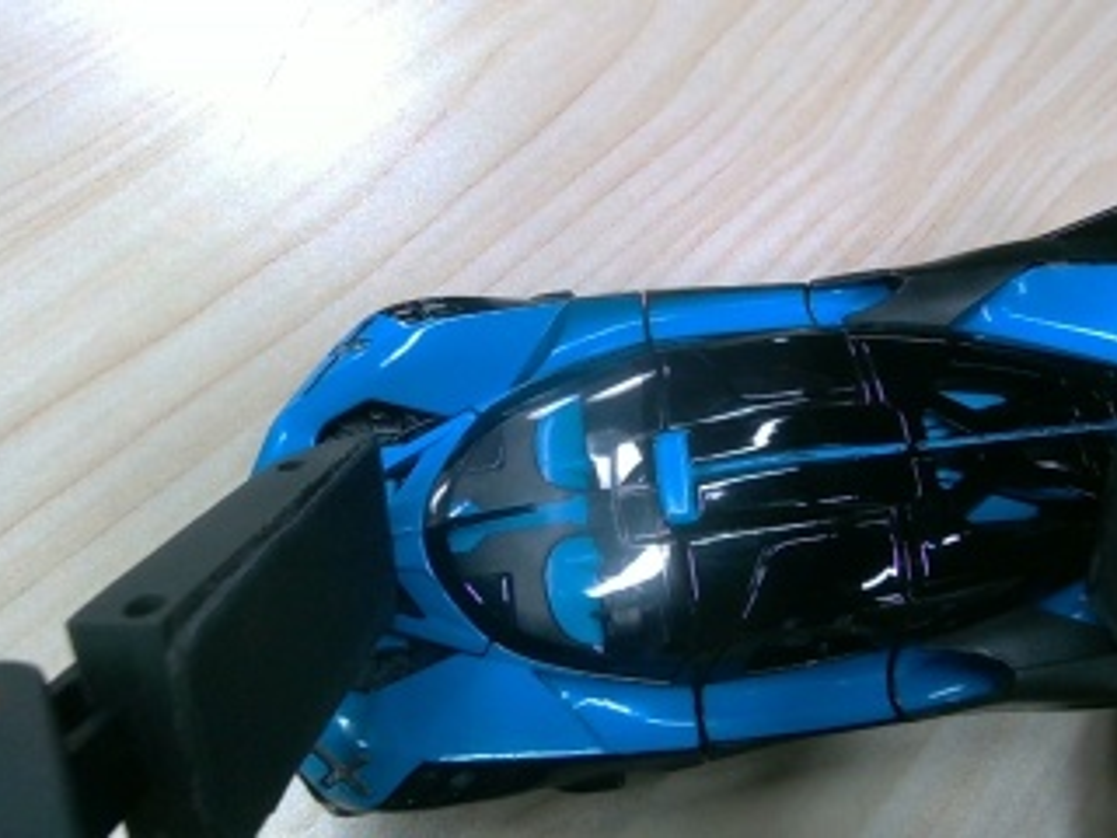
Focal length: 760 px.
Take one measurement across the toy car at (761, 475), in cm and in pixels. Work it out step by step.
Physical size ≈ 6.2 cm
Edge pixels: (735, 287), (799, 733)
Size in pixels = sqrt((799 - 735)^2 + (733 - 287)^2) = 451 px
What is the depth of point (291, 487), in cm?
7.4
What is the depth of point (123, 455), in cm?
12.4
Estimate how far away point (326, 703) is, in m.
0.073
